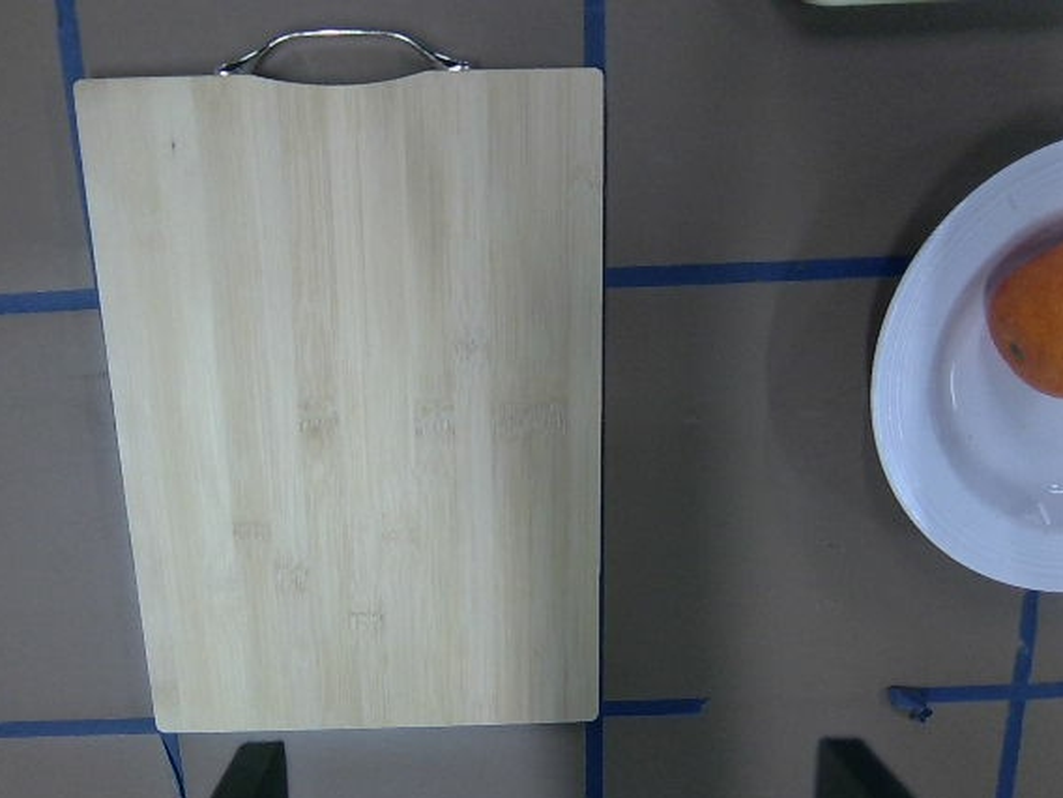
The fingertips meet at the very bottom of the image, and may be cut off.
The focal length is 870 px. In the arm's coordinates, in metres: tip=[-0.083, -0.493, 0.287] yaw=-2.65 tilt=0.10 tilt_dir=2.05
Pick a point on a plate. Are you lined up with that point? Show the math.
Plate: at (972, 444)
Spot straight below the gripper: (505, 448)
Error right in the picture ≈ 0.233 m
Error up in the picture ≈ -0.001 m
Picture right, in the arm's axes = (cos(yaw), sin(yaw)) = (cos(-2.65), sin(-2.65)) = (-0.882, -0.472)
Picture up, in the arm's axes = (-sin(yaw), cos(yaw)) = (0.472, -0.882)
Move = error right × picture right + error up × picture up = 0.233 × (-0.882, -0.472) + (-0.001) × (0.472, -0.882) = (-0.206, -0.109) m
Target = tip + move = (-0.083, -0.493) + (-0.206, -0.109) = (-0.289, -0.602) m
Distance to move = √((-0.206)² + (-0.109)²) = 0.233 m
Lined up (within 0.02 m)? 0.233 ≥ 0.02, so no
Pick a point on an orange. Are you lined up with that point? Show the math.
Orange: at (1030, 304)
Spot straight below the gripper: (505, 448)
Error right in the picture ≈ 0.237 m
Error up in the picture ≈ 0.069 m
Picture right, in the arm's axes = (cos(yaw), sin(yaw)) = (cos(-2.65), sin(-2.65)) = (-0.882, -0.472)
Picture up, in the arm's axes = (-sin(yaw), cos(yaw)) = (0.472, -0.882)
Move = error right × picture right + error up × picture up = 0.237 × (-0.882, -0.472) + 0.069 × (0.472, -0.882) = (-0.176, -0.173) m
Target = tip + move = (-0.083, -0.493) + (-0.176, -0.173) = (-0.259, -0.666) m
Distance to move = √((-0.176)² + (-0.173)²) = 0.247 m
Lined up (within 0.02 m)? 0.247 ≥ 0.02, so no
